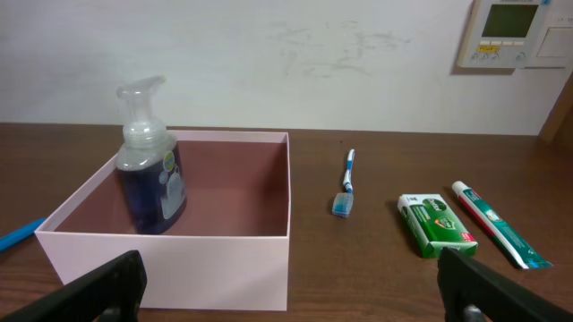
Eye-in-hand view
### Which way should the wrist camera pan, left or right, to push the toothpaste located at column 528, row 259 out of the image soonest?
1) left 2) right
1

### With image x growing to the right, if the target is the bottle located at column 148, row 161 and the gripper is at the toothpaste, is the error (target x minus gripper x) positive or negative?
1) negative 2) positive
1

### If this photo were flipped horizontally, which side would the bottle located at column 148, row 161 be on, left or right?
1) left 2) right
2

